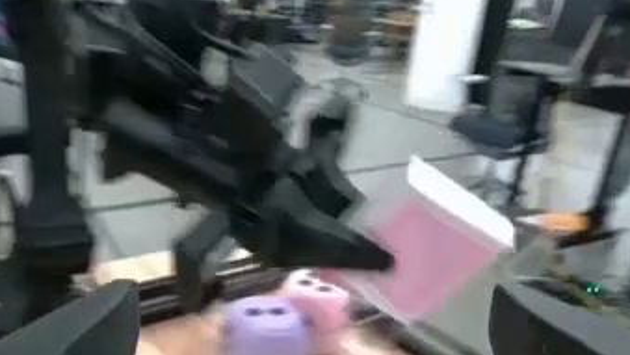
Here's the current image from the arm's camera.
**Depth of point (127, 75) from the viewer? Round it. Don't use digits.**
Fifteen inches

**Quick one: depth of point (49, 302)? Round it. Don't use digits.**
Twenty-six inches

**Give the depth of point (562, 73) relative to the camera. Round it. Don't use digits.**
One hundred thirty-eight inches

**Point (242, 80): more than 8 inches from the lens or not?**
Yes

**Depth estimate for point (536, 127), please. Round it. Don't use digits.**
One hundred forty-seven inches

